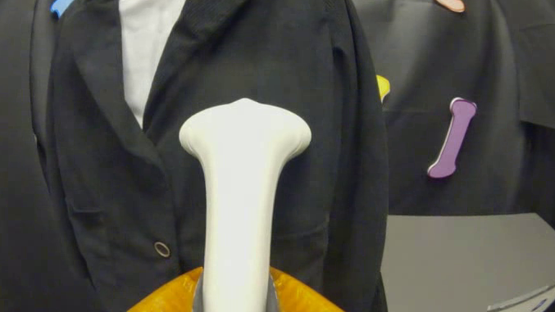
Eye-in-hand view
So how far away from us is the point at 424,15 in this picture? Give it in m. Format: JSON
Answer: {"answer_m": 0.593}
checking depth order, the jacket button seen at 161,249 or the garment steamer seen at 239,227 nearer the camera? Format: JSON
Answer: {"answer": "garment steamer"}
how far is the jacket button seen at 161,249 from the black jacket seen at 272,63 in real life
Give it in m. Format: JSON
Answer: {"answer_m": 0.256}
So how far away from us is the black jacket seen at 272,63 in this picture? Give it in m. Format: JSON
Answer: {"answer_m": 0.243}
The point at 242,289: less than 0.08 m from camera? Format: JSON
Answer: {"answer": false}
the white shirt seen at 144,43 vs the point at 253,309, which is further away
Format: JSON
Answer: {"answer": "white shirt seen at 144,43"}
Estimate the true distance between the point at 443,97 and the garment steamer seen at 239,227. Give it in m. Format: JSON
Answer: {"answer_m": 0.803}
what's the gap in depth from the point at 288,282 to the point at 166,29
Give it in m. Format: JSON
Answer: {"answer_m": 0.115}
